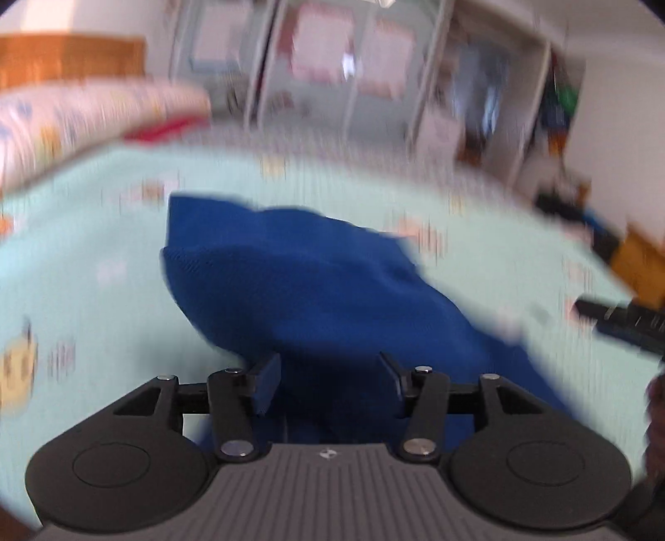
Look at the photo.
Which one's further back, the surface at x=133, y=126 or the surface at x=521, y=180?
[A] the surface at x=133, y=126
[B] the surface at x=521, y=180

B

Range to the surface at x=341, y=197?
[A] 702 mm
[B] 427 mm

A

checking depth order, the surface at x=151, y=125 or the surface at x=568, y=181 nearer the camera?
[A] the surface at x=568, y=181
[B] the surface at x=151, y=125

B

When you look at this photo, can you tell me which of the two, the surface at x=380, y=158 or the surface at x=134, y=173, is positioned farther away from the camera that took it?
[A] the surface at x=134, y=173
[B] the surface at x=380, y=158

B

